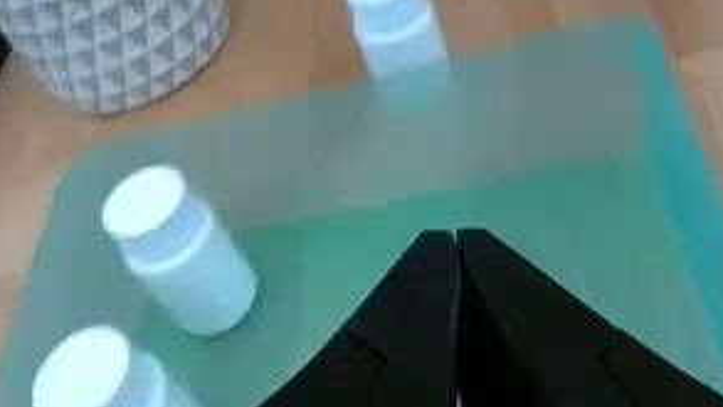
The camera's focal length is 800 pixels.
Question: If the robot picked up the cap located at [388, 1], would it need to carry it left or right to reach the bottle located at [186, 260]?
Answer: Left

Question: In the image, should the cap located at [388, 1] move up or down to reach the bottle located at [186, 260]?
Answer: Down

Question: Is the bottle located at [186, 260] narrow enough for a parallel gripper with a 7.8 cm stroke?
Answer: Yes

